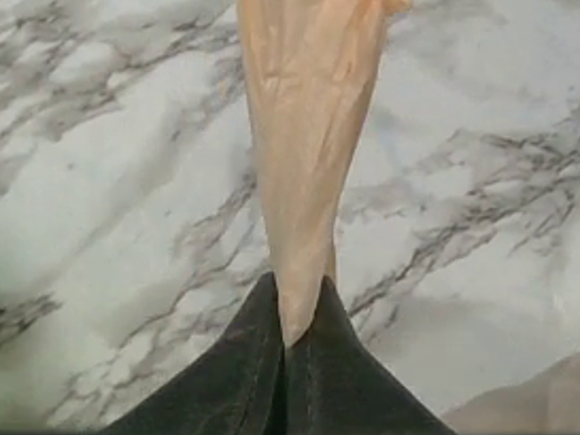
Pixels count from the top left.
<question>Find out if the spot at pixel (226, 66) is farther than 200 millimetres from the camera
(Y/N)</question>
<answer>Y</answer>
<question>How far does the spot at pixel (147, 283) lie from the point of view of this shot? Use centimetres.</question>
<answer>The camera is 47.3 centimetres from the spot at pixel (147, 283).</answer>
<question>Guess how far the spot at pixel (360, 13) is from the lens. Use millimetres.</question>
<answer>The depth is 107 millimetres.</answer>
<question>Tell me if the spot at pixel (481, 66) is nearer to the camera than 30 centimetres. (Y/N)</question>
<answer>N</answer>
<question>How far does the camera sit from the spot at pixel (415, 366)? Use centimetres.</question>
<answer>42.2 centimetres, roughly.</answer>
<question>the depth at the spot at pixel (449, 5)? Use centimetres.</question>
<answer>The spot at pixel (449, 5) sits about 45.8 centimetres away.</answer>
